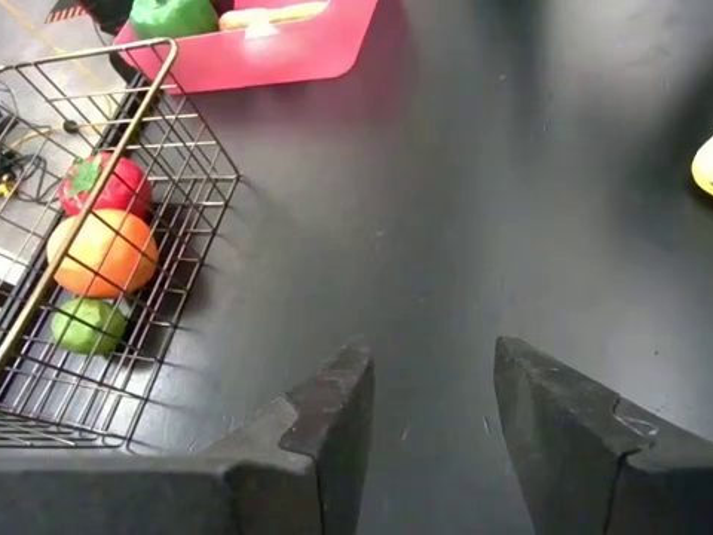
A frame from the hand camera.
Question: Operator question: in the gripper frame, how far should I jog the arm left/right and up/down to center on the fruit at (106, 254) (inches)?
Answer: 8.7 inches left, 2.0 inches down.

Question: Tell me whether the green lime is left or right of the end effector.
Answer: Left.

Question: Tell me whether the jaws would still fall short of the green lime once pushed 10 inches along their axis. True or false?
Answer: False.

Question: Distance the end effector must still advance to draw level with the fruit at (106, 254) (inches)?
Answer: ~9.3 inches.

